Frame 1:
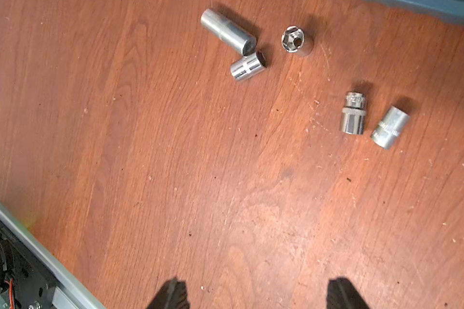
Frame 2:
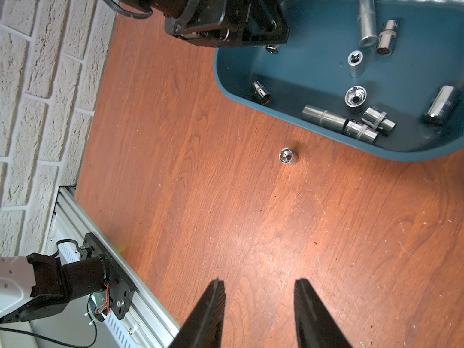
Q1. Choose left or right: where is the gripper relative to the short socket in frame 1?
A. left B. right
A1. A

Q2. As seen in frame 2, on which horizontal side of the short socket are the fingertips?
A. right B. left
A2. B

